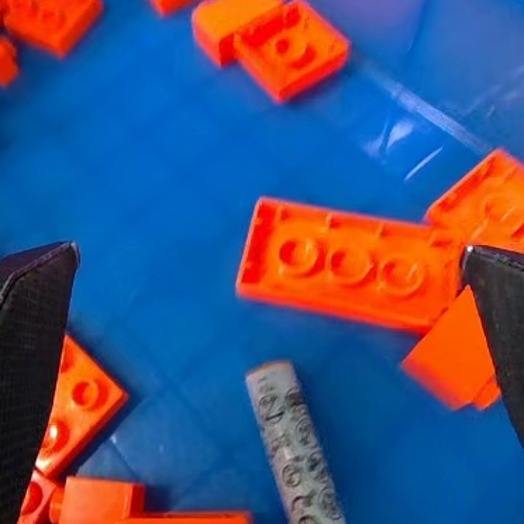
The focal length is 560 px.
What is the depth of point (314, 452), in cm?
14.1
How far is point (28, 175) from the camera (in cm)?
20.9
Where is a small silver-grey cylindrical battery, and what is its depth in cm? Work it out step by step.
Pixel: (299, 454)
Edges: (270, 465), (321, 448)
Size in pixels = √((321 - 270)² + (465 - 448)²) = 54 px
Real size ≈ 1.4 cm
Distance from the camera = focal length × real size / size in pixels = 560 × 1.4 / 54 = 14.5 cm
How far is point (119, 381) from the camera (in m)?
0.166
